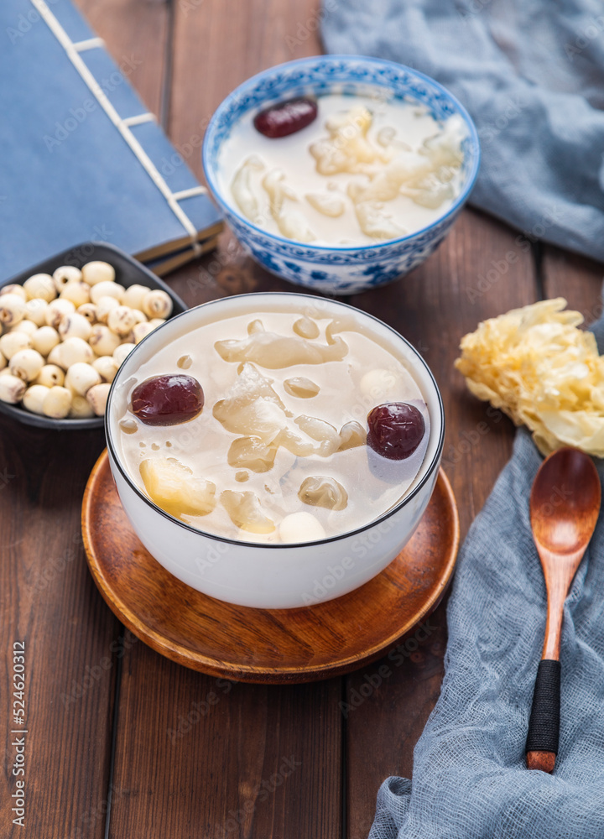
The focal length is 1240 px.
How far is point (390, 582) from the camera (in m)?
0.452
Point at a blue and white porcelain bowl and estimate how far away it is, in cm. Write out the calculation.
Pixel: (320, 257)
Opposite edges: (325, 55), (351, 292)
Span in the image = sqrt((351 - 325)^2 + (292 - 55)^2) = 238 px
Actual span: about 10.5 cm
Distance from the camera = focal length * actual span / span in the image = 1240 * 10.5 / 238 = 54.7 cm
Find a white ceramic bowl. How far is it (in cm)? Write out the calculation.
Pixel: (273, 560)
Opposite edges: (112, 388), (384, 565)
Span in the image = sqrt((384 - 112)^2 + (565 - 388)^2) = 325 px
Actual span: about 10.6 cm
Distance from the camera = focal length * actual span / span in the image = 1240 * 10.6 / 325 = 40.4 cm
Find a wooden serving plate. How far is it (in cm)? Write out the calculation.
Pixel: (266, 630)
Opposite edges: (100, 590), (434, 607)
Span in the image = sqrt((434 - 100)^2 + (607 - 590)^2) = 334 px
Actual span: about 11.9 cm
Distance from the camera = focal length * actual span / span in the image = 1240 * 11.9 / 334 = 44.2 cm
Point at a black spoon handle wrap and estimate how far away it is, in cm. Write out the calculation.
Pixel: (545, 709)
Opposite edges: (541, 751), (549, 659)
Span in the image = sqrt((549 - 541)^2 + (751 - 659)^2) = 92 px
Actual span: about 3.2 cm
Distance from the camera = focal length * actual span / span in the image = 1240 * 3.2 / 92 = 43.1 cm
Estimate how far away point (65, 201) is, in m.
0.579
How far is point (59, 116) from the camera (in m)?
0.606
